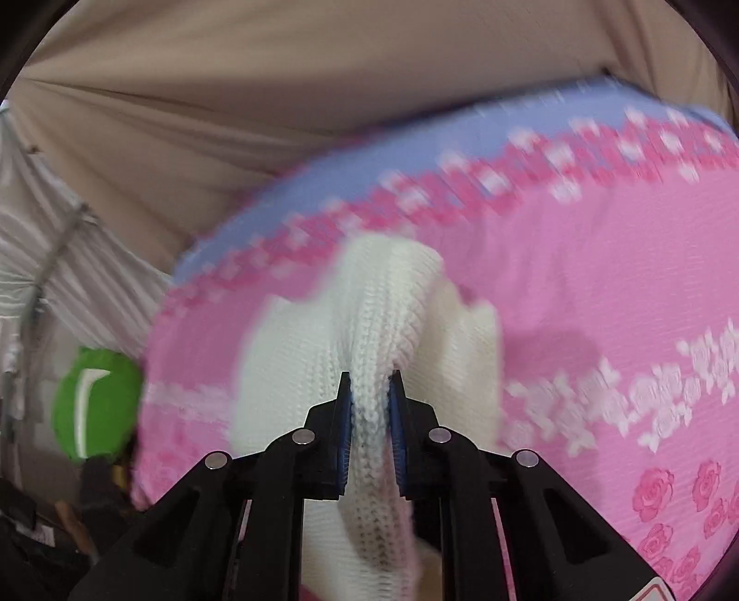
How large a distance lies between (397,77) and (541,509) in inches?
20.57

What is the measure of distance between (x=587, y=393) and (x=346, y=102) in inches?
22.19

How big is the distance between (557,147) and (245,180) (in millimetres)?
757

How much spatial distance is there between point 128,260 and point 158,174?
293 millimetres

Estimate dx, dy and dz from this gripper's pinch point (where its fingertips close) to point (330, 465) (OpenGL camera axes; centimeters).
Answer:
(-1.2, -0.5, 5.9)

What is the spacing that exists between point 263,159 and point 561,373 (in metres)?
0.76

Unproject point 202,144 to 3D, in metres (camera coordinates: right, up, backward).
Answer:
(-0.419, 0.425, -0.537)

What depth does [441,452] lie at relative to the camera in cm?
7.1

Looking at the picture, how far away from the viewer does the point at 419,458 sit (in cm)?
7.2

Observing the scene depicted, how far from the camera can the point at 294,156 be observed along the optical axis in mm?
620

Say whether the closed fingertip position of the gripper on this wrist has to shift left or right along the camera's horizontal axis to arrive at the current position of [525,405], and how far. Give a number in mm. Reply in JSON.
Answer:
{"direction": "right", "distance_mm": 111}

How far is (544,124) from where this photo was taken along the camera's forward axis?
0.28 meters

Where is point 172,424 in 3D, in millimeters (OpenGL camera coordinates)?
(-387, -217, -434)

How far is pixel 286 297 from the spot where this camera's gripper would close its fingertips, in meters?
0.30

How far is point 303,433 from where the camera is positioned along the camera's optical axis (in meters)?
0.08

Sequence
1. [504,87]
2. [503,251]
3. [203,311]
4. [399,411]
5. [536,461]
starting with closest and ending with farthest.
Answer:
[536,461], [399,411], [503,251], [504,87], [203,311]

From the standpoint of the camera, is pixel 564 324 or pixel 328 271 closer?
pixel 564 324

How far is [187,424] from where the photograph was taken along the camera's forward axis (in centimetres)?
40.5

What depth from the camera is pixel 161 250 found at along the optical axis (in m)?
0.77

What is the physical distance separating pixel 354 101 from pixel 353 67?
9.8cm

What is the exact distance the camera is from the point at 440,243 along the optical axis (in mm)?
293

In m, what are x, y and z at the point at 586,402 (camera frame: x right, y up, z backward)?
(0.151, -0.062, -0.151)

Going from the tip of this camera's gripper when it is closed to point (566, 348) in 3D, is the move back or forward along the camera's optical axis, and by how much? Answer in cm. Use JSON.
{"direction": "forward", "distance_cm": 4.9}

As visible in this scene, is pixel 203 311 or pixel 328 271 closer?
pixel 328 271

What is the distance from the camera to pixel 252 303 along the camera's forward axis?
17.41 inches

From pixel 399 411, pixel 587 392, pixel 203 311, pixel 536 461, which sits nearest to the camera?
pixel 536 461

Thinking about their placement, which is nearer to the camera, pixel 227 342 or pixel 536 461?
pixel 536 461
